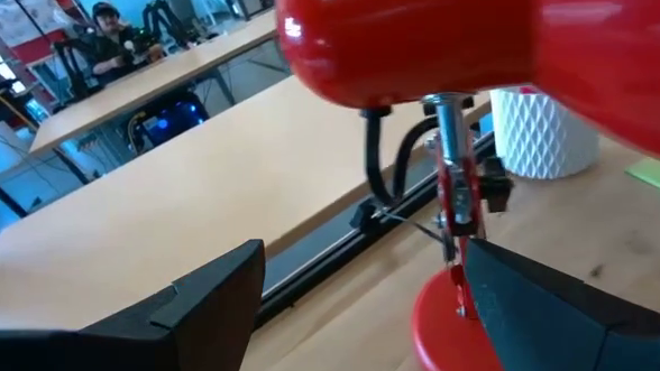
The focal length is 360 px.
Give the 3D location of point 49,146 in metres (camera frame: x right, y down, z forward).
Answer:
(-1.401, -0.196, 1.831)

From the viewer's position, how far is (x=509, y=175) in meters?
0.49

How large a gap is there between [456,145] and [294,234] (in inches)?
16.00

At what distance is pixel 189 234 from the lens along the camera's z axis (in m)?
0.64

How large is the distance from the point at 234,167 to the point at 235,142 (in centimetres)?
13.2

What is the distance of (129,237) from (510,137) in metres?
0.68

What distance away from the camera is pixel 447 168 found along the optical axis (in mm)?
195

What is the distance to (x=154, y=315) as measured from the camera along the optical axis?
0.202 ft

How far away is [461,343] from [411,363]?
5.3 cm

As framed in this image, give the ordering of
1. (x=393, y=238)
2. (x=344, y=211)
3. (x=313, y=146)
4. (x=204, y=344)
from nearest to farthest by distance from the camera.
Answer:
(x=204, y=344)
(x=393, y=238)
(x=344, y=211)
(x=313, y=146)

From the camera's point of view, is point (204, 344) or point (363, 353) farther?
point (363, 353)

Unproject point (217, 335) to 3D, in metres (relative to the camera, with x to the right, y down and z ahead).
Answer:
(-0.023, 0.030, 0.072)

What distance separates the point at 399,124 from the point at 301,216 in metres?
0.28

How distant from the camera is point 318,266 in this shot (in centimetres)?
44.6

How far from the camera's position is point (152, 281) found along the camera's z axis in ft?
1.85

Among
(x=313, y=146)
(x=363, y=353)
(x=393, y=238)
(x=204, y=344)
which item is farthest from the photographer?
(x=313, y=146)

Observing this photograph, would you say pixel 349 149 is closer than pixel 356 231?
No

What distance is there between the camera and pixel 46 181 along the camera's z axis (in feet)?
10.09

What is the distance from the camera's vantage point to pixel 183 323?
2.37 inches

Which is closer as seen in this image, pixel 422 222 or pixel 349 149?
pixel 422 222

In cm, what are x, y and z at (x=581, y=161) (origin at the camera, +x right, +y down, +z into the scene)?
(30.2, -2.8, 42.7)

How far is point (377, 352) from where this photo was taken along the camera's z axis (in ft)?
1.13

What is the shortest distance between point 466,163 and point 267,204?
0.48 m
